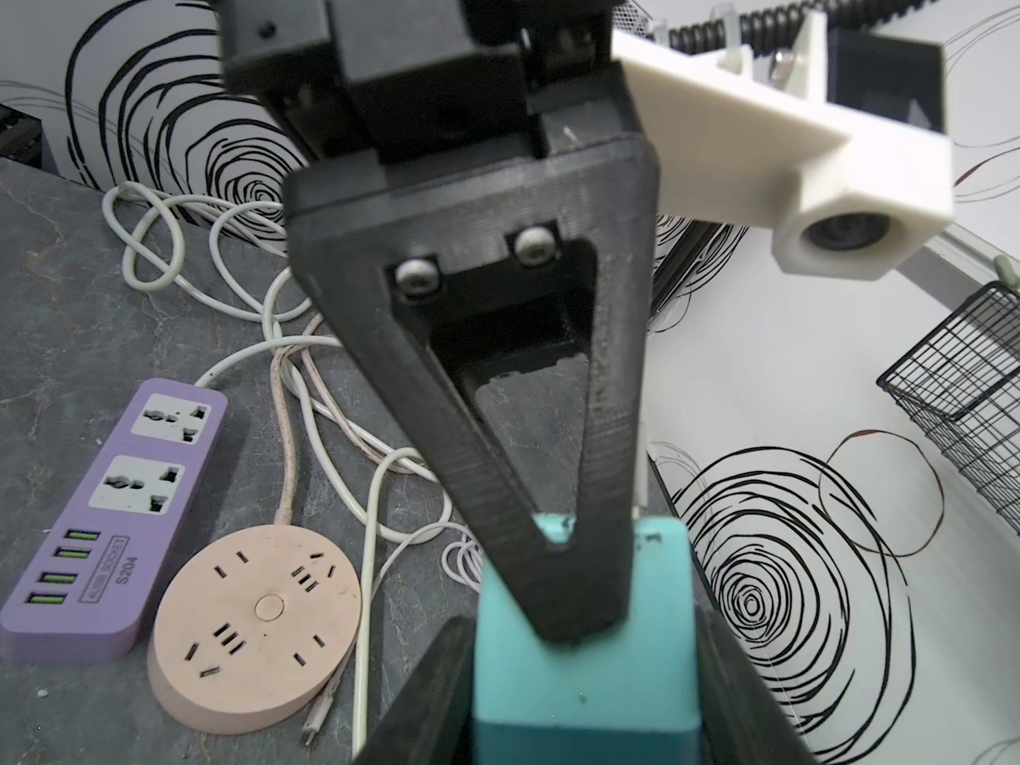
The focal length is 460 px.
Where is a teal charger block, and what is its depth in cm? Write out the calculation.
Location: (586, 713)
Opposite edges: (474, 653), (695, 653)
Apparent size = 695 - 474 = 221 px
Actual size ≈ 3.9 cm
Distance = focal length · actual size / apparent size = 460 · 3.9 / 221 = 8.1 cm
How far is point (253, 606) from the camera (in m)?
0.263
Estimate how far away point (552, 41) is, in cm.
7.6
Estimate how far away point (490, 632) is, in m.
0.082
